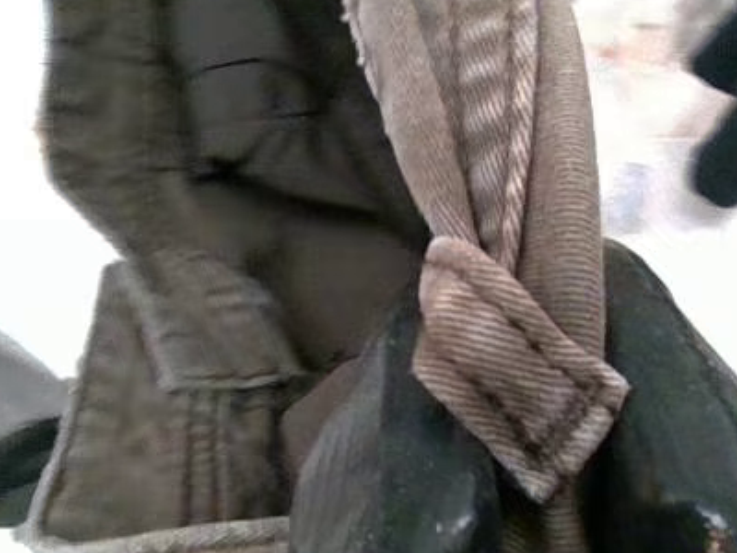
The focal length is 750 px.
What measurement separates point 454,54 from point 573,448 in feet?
0.14

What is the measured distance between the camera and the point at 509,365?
5.9cm

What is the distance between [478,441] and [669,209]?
38.34 inches

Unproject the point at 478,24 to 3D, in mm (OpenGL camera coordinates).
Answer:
(12, 26, -78)

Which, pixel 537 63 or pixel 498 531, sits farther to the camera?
pixel 537 63

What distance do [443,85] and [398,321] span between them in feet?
0.08

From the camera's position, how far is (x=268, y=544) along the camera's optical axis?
9.0 cm

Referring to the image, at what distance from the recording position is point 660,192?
0.96 metres

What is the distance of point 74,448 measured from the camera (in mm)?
117

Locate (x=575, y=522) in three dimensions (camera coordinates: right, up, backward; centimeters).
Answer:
(1.7, -2.0, -5.9)

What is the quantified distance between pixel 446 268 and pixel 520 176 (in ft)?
0.05

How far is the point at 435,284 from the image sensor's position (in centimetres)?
6.2

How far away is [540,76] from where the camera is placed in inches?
2.99

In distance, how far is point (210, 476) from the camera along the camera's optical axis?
119mm

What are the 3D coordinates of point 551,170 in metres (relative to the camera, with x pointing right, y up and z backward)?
(0.018, 0.010, -0.071)

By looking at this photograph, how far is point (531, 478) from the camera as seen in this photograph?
5.7 cm

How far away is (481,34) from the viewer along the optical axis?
7.7 cm

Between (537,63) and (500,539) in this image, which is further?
(537,63)
